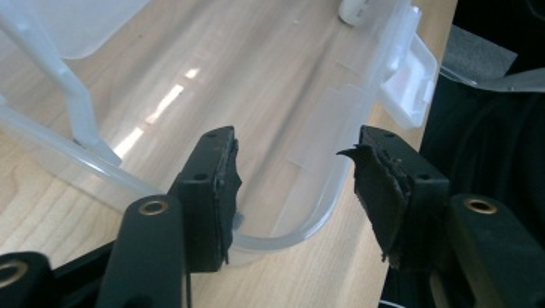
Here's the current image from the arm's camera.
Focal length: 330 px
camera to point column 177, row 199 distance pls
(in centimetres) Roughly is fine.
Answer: 8 cm
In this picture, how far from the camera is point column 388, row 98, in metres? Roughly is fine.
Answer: 0.20 m
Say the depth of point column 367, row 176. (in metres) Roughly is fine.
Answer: 0.11 m
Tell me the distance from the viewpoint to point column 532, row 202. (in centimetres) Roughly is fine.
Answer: 26 cm
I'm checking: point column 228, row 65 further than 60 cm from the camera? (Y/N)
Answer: N
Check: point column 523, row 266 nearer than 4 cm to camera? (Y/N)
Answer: N
